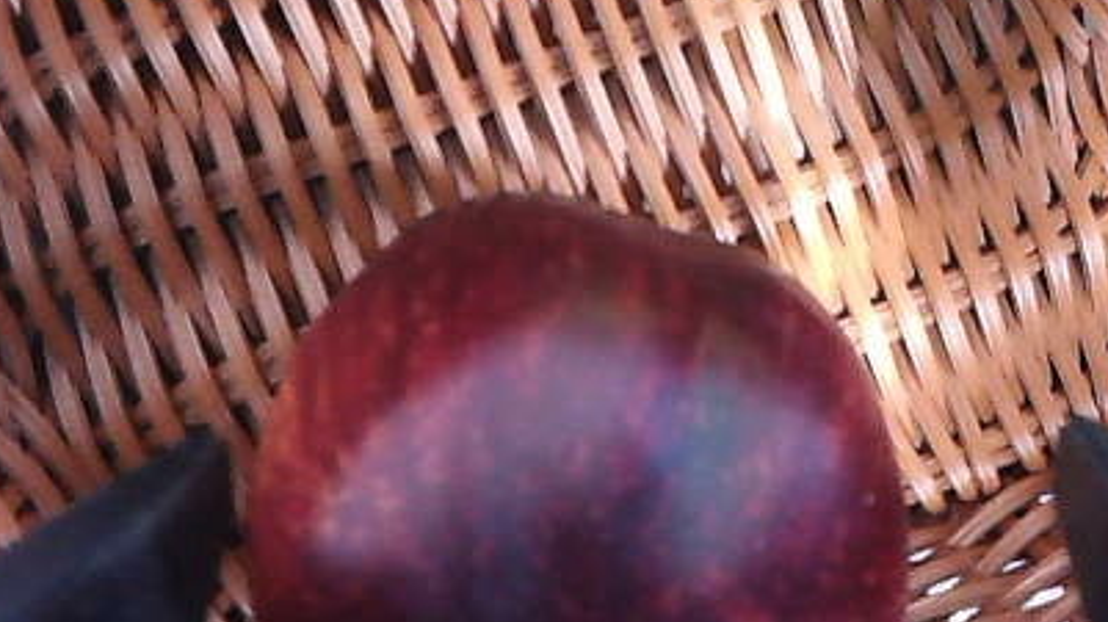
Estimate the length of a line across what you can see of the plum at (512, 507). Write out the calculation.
Physical size ≈ 5.7 cm
Edges: (247, 507), (904, 507)
Size in pixels = 904 − 247 = 657 px
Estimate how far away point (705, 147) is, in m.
0.160
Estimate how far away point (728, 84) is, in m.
0.157
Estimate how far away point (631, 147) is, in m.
0.159
